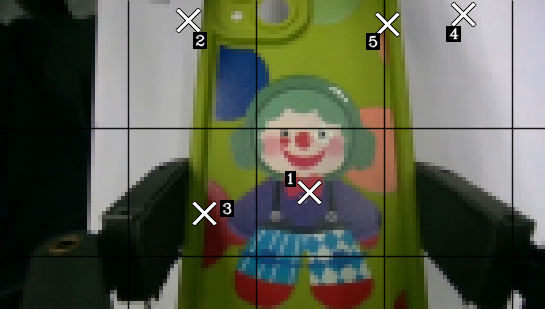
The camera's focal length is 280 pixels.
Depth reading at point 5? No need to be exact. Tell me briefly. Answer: 9 centimeters or so.
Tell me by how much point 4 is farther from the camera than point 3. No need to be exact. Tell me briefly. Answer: Around 12 centimeters, I think.
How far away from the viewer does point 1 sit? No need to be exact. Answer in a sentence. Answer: I'd estimate 8 centimeters.
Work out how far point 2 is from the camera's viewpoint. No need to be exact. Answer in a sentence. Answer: I'd say 20 centimeters.
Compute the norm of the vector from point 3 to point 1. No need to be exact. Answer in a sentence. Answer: That's roughly 3 centimeters.
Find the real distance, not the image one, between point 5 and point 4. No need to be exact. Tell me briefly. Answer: Somewhere around 16 centimeters.
